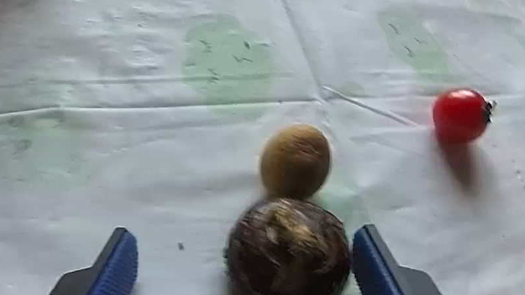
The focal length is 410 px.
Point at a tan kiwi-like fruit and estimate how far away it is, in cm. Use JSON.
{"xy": [295, 160], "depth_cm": 13.7}
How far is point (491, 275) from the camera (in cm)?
13.8
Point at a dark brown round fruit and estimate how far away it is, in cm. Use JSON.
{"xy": [288, 262], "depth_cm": 10.9}
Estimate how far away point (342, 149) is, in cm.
17.0
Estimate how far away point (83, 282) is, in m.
0.088
